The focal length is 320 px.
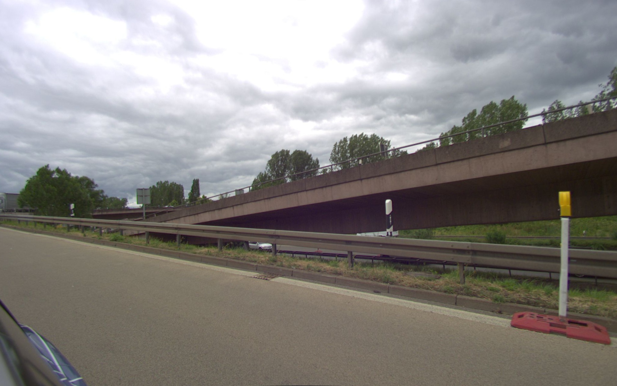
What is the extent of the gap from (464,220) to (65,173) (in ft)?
130

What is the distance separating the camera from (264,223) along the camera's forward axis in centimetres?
2328

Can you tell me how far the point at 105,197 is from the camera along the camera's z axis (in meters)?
46.2

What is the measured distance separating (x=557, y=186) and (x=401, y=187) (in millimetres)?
5960

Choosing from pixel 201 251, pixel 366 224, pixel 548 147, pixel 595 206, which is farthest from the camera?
pixel 201 251

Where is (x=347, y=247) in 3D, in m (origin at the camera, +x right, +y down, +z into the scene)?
(5.49, 6.80, 40.35)

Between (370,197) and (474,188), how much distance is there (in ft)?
13.3

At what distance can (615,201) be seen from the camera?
11040 millimetres

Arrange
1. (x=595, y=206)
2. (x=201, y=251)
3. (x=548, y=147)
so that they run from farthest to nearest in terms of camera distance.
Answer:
(x=201, y=251)
(x=595, y=206)
(x=548, y=147)

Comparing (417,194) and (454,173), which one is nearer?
(454,173)

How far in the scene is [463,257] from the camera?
2832cm

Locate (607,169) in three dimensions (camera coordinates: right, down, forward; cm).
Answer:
(956, -70, 1010)

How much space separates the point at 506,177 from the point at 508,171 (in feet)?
3.75

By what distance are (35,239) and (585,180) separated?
73.7 ft

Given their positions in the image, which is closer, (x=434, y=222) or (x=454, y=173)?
(x=454, y=173)

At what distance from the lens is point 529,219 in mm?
12578

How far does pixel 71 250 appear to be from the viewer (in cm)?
1093

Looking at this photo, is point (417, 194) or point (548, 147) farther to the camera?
point (417, 194)

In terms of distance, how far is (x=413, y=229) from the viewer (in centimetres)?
1557

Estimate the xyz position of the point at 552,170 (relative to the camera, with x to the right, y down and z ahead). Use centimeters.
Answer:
(770, -64, 991)

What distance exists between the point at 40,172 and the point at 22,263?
3348 centimetres

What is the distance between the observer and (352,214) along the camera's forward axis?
17905 mm

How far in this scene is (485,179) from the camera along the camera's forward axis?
10942mm
